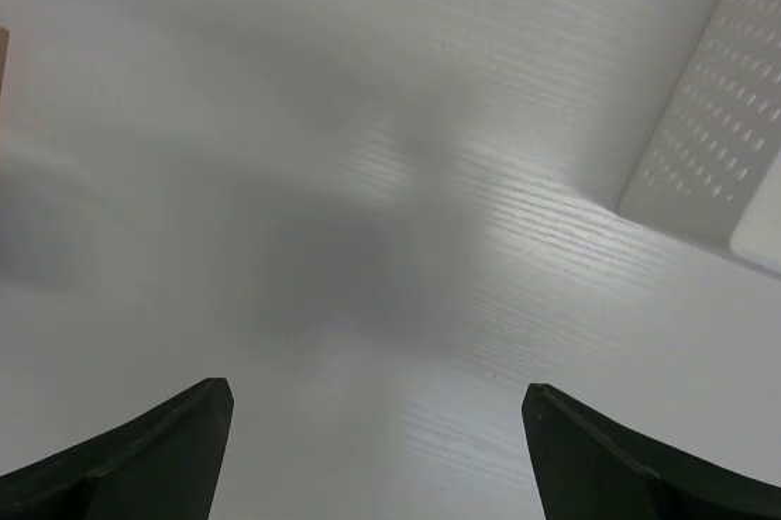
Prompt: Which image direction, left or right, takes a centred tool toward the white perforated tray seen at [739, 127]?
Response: Right

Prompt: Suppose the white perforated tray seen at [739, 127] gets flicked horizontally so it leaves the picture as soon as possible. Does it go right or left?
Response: Right

